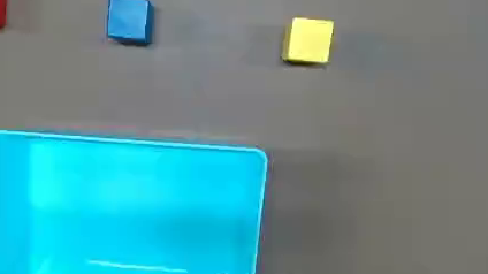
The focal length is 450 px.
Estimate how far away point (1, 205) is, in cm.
54.3
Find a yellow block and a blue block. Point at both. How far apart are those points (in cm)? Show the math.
Yellow block: at (307, 45), depth ≈ 53.0 cm
Blue block: at (130, 14), depth ≈ 53.0 cm
Gap in the image plane ≈ 21.5 cm
Depth gap = 53.0 - 53.0 = 0.0 cm
Straight-line distance = √(gap in the image plane² + depth gap²) = √(21.5² + 0.0²) = 21.5 cm
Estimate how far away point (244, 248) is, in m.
0.596
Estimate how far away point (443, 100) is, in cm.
58.1
